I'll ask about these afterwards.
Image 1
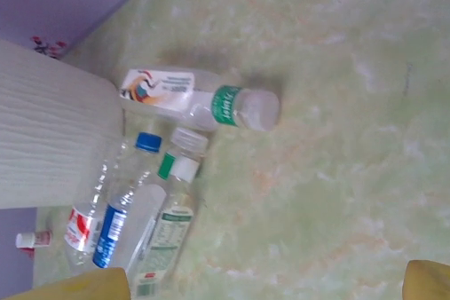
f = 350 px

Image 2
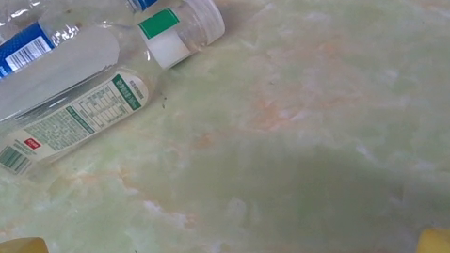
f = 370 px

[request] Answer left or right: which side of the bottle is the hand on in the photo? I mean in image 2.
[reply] Right.
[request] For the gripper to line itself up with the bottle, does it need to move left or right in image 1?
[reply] Left.
